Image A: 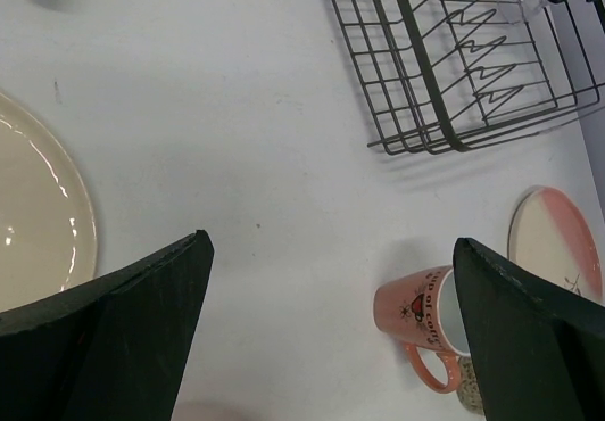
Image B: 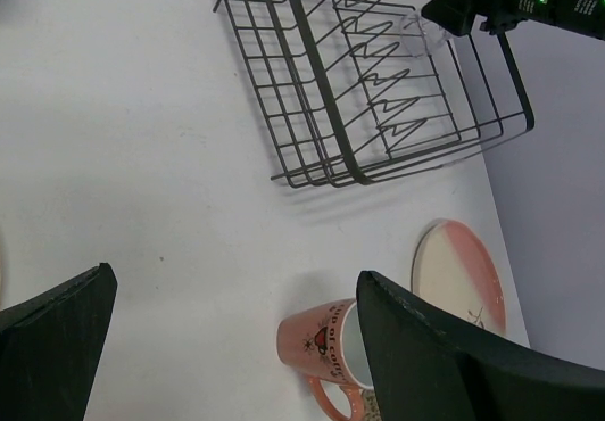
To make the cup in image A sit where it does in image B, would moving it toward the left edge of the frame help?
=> Yes.
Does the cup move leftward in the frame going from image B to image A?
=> No.
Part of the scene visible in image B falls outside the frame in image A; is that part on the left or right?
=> Right.
